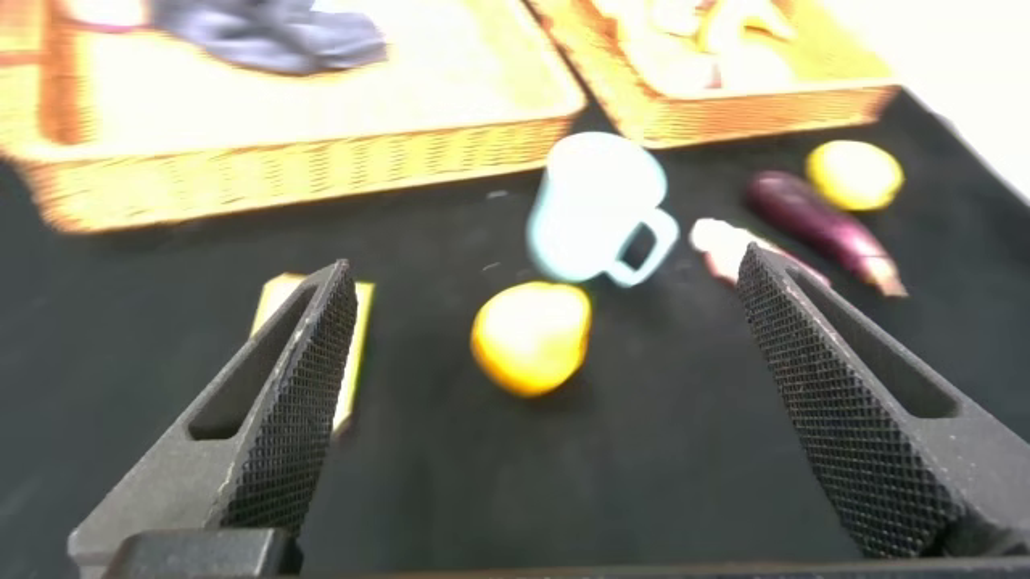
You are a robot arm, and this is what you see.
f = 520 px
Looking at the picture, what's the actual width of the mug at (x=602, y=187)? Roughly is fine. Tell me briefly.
Something like 0.10 m.
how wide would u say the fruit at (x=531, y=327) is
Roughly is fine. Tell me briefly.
The fruit at (x=531, y=327): about 0.08 m.
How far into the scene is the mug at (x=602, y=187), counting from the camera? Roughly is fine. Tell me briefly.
Around 0.41 m.
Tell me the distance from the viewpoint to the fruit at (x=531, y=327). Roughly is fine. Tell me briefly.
0.32 m, roughly.
